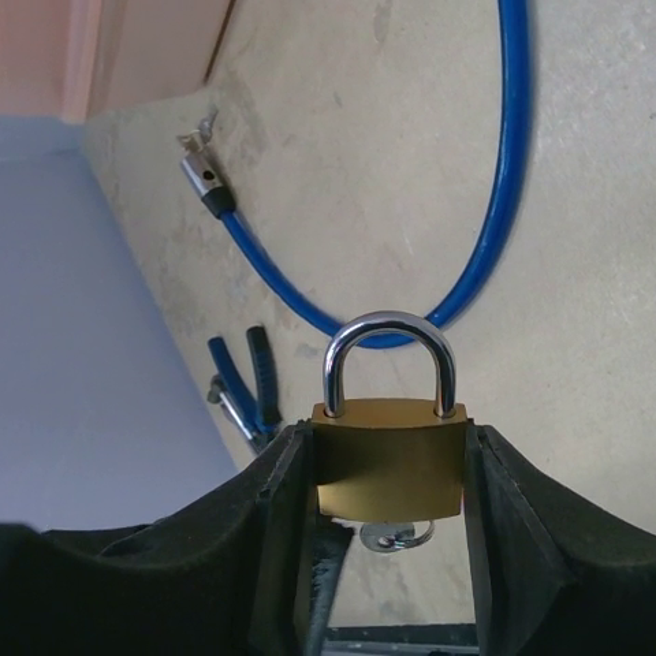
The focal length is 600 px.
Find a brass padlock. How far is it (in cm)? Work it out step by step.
Pixel: (388, 440)
Endpoints: (312, 416), (466, 416)
Apparent span = 466 − 312 = 154 px
True span ≈ 3.9 cm
Depth = focal length × true span / apparent span = 600 × 3.9 / 154 = 15.2 cm
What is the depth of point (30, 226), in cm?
75.4
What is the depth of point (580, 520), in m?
0.09
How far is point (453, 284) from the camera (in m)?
0.36
